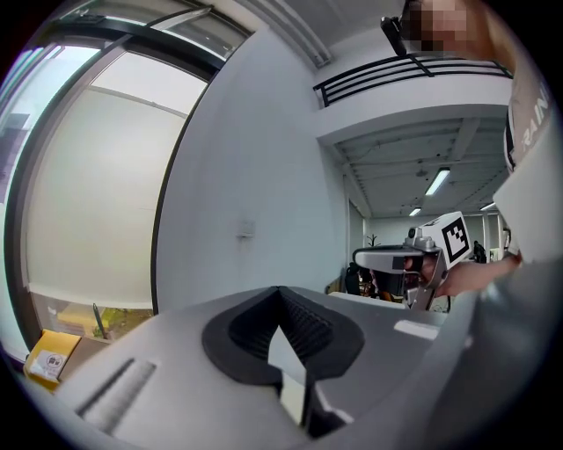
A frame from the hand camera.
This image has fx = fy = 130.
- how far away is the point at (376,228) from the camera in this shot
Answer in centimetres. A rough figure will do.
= 570
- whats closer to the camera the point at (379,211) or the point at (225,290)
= point at (225,290)
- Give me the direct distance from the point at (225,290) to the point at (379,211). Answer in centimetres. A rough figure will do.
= 639
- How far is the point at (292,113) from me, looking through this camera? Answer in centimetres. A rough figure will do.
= 106
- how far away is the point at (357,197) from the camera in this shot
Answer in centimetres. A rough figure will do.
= 333
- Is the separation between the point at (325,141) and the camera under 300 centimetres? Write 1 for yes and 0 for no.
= 1
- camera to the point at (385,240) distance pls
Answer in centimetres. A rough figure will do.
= 538
